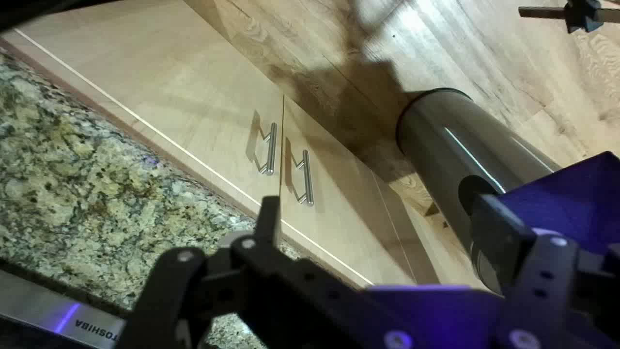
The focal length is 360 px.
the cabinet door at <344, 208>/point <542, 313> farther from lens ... cabinet door at <344, 208>
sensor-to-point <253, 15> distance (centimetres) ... 105.6
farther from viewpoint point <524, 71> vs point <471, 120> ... point <524, 71>
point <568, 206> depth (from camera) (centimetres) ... 62.2
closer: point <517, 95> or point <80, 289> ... point <80, 289>
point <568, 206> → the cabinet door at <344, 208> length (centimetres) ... 41.2
